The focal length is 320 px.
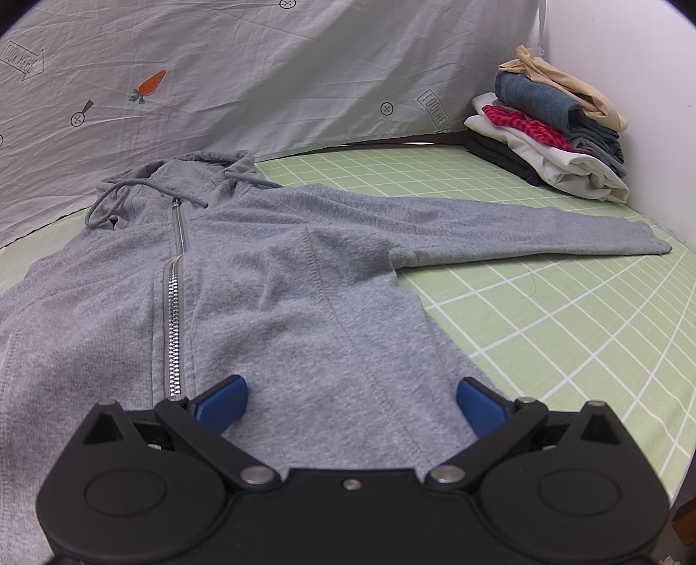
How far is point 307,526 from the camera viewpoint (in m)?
0.04

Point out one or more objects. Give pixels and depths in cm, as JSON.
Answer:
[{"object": "printed white sheet backdrop", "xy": [261, 78], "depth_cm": 43.7}, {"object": "pale green grid-lined cutting mat", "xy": [566, 313], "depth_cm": 21.4}]

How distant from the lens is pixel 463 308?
214 millimetres

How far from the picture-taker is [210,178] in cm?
35.5

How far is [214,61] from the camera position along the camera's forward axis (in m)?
0.39

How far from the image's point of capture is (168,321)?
16.2cm

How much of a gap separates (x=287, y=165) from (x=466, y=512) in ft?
1.70

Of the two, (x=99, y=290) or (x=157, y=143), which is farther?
(x=157, y=143)

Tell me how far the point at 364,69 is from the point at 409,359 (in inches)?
22.33

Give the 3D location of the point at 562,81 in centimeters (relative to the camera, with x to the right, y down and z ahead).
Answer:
(37.4, -40.3, 39.8)

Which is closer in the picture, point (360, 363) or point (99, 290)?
point (360, 363)

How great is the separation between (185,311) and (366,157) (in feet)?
1.50

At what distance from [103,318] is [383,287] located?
167 millimetres

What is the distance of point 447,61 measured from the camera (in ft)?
1.68

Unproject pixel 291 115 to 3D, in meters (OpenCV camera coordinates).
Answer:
(-0.115, -0.333, 0.499)

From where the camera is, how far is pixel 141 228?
26.2 centimetres

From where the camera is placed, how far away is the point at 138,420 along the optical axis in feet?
0.24

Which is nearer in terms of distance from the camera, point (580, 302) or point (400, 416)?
point (400, 416)
